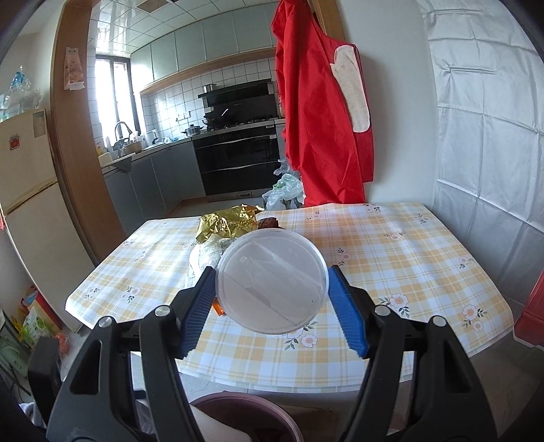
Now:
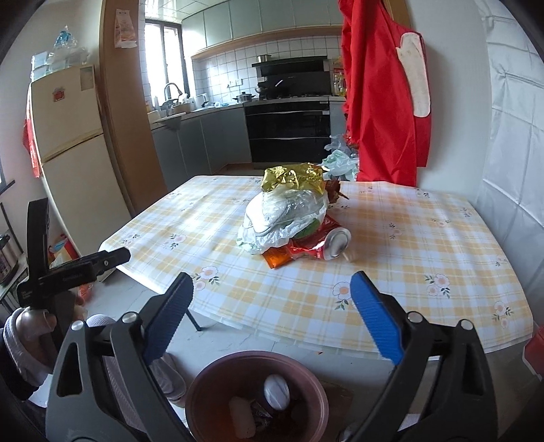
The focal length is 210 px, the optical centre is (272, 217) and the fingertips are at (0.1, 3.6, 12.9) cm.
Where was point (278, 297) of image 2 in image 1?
[228, 344]
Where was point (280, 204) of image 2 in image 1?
[214, 255]
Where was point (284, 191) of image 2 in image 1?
[217, 240]
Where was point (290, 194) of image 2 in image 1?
[223, 243]
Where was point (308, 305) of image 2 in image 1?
[258, 349]
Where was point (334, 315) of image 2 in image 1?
[285, 355]
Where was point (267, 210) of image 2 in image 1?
[203, 262]
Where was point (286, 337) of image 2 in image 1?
[240, 381]
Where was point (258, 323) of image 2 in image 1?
[212, 370]
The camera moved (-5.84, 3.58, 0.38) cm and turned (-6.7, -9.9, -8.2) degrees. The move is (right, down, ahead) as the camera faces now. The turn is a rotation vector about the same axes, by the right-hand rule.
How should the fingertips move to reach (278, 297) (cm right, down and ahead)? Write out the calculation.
Same point in image 1: (228, 344)
Lens distortion: too large to triangulate
Estimated depth ≈ 34.6 cm
Right of the camera ≈ 0.9 cm
Down from the camera ≈ 13.8 cm
Offset = (right, down, depth) − fingertips = (0.9, 13.8, 34.6) − (0.1, 3.6, 12.9) = (0.8, 10.2, 21.7) cm
Between the fingers? no
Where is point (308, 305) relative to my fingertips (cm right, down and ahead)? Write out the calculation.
Same point in image 1: (258, 349)
Lens distortion: too large to triangulate
Estimated depth ≈ 32.4 cm
Right of the camera ≈ 5.9 cm
Down from the camera ≈ 14.6 cm
Offset = (right, down, depth) − fingertips = (5.9, 14.6, 32.4) − (0.1, 3.6, 12.9) = (5.8, 11.0, 19.5) cm
Between the fingers? no
